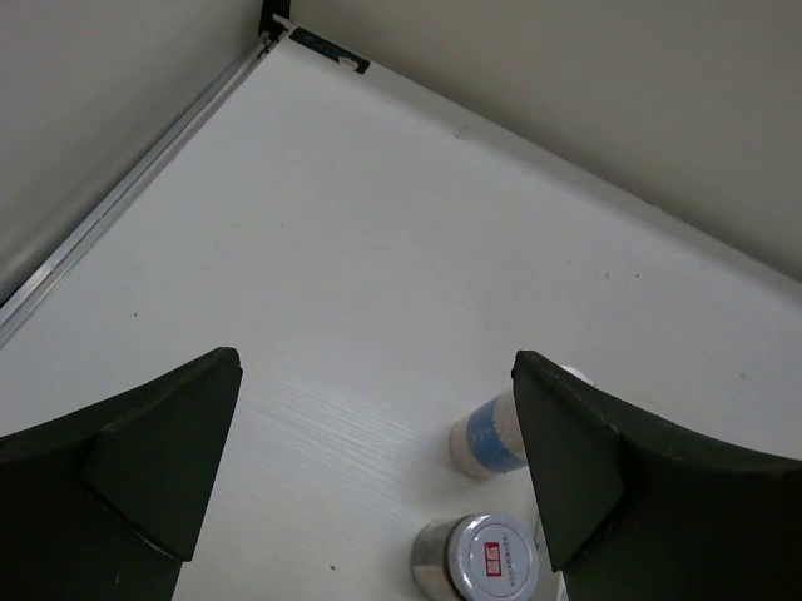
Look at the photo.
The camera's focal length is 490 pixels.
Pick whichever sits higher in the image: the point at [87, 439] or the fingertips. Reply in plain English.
In the image, the fingertips appear higher than the point at [87, 439].
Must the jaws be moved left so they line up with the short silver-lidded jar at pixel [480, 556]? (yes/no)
No
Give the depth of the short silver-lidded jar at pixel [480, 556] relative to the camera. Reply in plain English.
Along the camera's viewing axis, the short silver-lidded jar at pixel [480, 556] is 0.322 metres out.
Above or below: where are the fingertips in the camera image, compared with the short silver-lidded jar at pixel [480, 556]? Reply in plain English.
In the camera image, the fingertips are above the short silver-lidded jar at pixel [480, 556].
